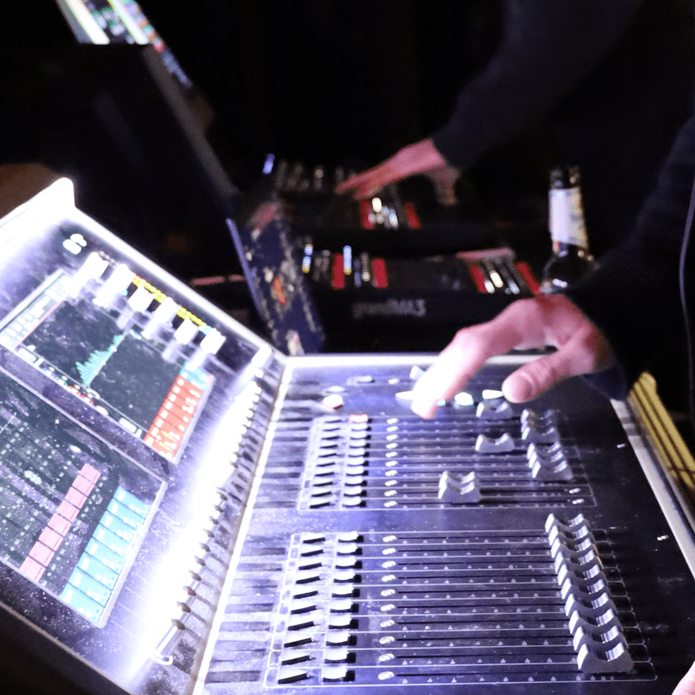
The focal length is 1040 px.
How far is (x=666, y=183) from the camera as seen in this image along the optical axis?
1.20 metres

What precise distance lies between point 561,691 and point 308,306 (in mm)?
879

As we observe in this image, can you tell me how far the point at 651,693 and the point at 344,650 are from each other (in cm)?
19

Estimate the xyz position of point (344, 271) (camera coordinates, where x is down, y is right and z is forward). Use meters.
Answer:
(-0.12, 0.00, 1.65)

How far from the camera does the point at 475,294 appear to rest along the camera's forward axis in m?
1.52

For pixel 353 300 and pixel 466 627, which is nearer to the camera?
pixel 466 627

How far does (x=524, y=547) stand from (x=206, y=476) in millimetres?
275

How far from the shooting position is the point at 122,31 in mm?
1870

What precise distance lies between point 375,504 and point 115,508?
0.22 m

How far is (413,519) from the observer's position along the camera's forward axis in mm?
841

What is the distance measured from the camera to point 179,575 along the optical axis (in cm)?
73

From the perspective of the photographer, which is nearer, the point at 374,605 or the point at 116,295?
the point at 374,605

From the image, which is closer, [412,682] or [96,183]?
[412,682]

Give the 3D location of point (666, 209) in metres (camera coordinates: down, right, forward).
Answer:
(-0.16, 0.36, 1.18)

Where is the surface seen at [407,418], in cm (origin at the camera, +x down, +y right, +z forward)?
(7, 6, 104)

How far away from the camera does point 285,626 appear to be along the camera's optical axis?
2.30 feet

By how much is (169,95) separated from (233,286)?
300mm

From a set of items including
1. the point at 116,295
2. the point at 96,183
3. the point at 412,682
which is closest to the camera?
the point at 412,682

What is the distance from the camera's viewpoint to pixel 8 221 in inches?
36.2

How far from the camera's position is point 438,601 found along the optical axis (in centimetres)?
72

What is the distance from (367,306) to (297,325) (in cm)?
20

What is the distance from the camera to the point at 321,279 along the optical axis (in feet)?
5.19

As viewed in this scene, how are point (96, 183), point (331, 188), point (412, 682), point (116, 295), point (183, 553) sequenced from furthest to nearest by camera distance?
point (331, 188) → point (96, 183) → point (116, 295) → point (183, 553) → point (412, 682)
